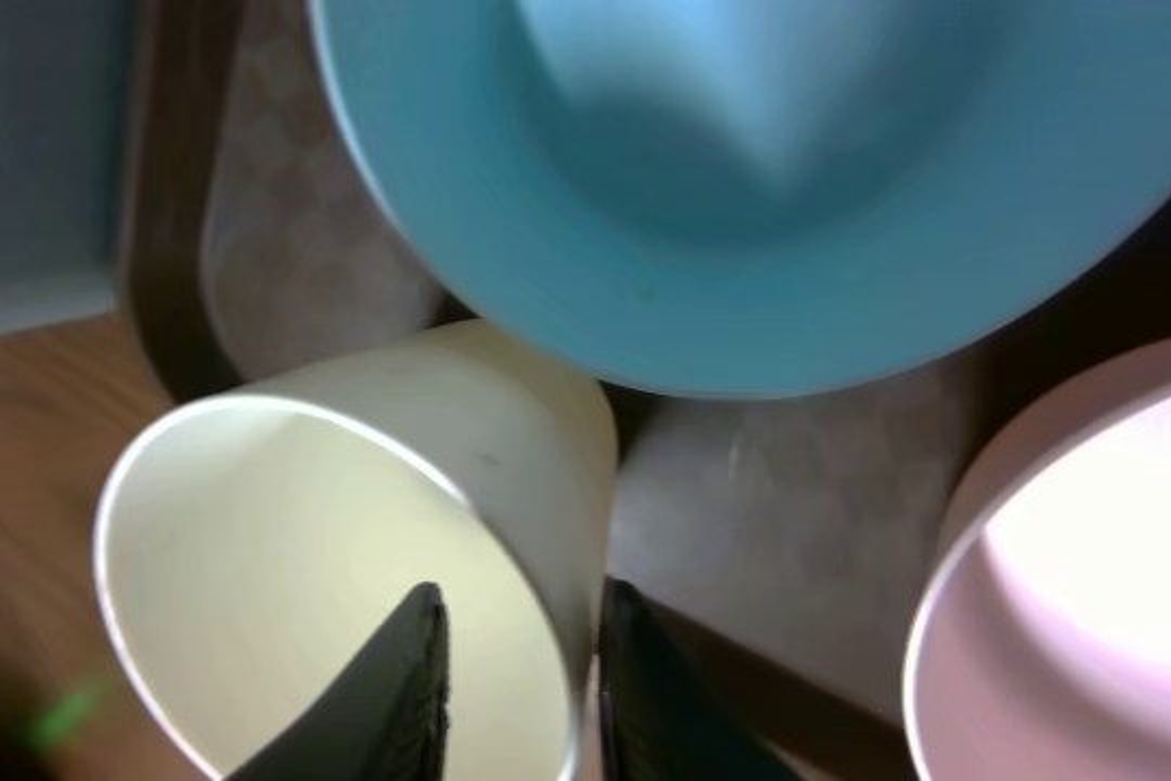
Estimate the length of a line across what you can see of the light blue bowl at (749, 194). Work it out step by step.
Real size ≈ 10.2 cm
Edge pixels: (378, 198), (1163, 198)
Size in pixels = 1163 − 378 = 785 px
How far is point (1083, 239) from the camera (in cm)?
8.8
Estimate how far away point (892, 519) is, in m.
0.151
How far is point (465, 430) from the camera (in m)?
0.092
